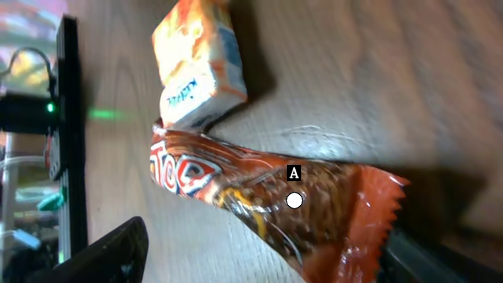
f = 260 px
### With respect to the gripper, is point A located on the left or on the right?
Right

